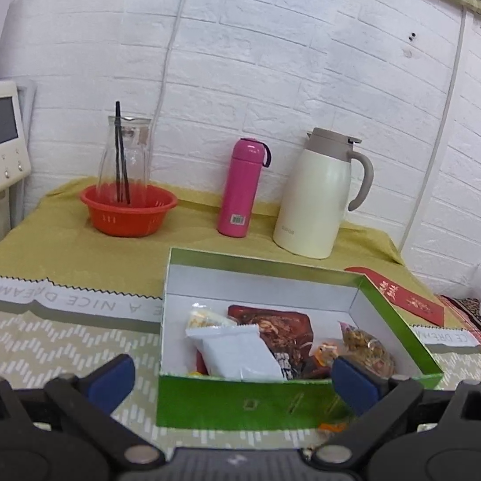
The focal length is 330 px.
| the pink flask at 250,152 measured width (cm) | 6.2 |
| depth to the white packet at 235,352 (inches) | 11.4 |
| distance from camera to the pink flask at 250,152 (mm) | 590 |
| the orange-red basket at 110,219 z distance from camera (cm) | 51.8 |
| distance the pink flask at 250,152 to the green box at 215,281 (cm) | 30.2 |
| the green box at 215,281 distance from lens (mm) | 420 |
